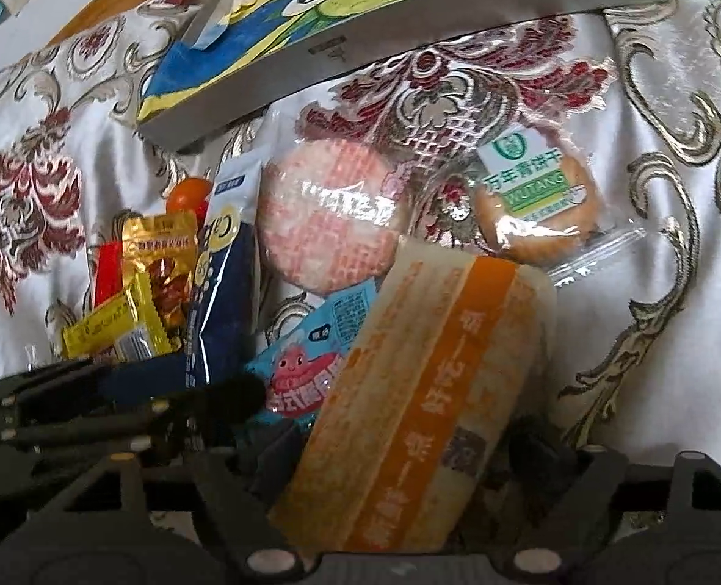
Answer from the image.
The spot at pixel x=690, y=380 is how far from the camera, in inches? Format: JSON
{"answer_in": 4}

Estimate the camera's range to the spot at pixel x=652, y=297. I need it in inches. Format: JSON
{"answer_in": 5}

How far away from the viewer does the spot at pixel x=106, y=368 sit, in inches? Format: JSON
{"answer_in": 8}

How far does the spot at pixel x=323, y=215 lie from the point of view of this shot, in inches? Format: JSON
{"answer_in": 8}

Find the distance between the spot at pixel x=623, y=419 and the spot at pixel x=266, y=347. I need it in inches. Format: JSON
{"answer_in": 6}

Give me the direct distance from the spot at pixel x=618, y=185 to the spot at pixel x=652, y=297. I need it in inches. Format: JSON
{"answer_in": 2}

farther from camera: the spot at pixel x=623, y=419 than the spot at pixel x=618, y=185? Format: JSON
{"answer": false}

